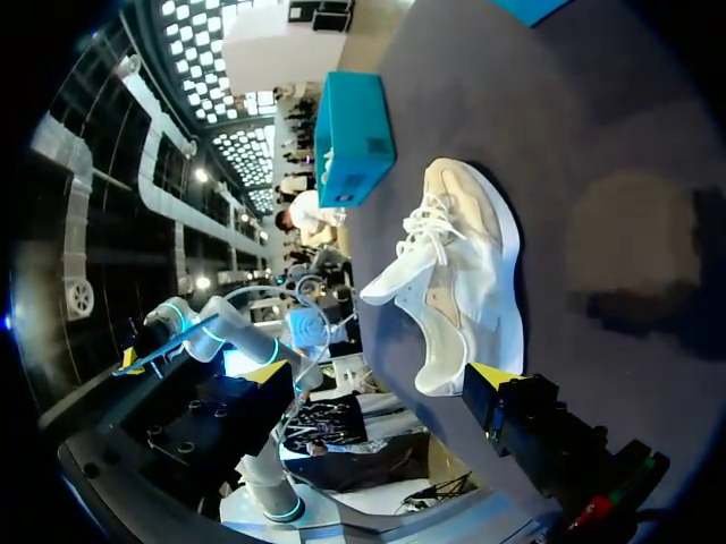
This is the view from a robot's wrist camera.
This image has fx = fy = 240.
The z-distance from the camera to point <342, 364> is 405.0 cm.
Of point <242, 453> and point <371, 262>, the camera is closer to point <242, 453>.
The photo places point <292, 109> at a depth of 497.4 cm.
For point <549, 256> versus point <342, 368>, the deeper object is point <342, 368>.
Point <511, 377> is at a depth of 8.1 cm.
